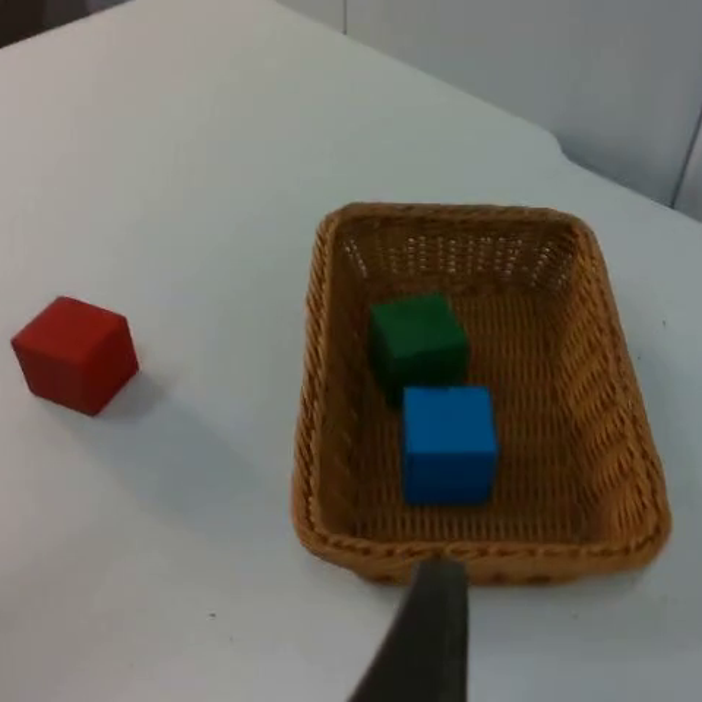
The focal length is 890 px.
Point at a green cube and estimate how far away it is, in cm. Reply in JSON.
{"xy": [419, 344], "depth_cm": 54.6}
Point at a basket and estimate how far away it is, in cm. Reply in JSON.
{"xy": [578, 508], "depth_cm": 52.9}
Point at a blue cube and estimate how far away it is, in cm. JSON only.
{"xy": [451, 445], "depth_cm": 49.4}
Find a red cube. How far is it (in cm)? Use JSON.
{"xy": [76, 357], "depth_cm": 54.3}
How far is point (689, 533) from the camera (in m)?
0.54
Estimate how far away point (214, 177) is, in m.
0.77
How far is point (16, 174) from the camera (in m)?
0.75
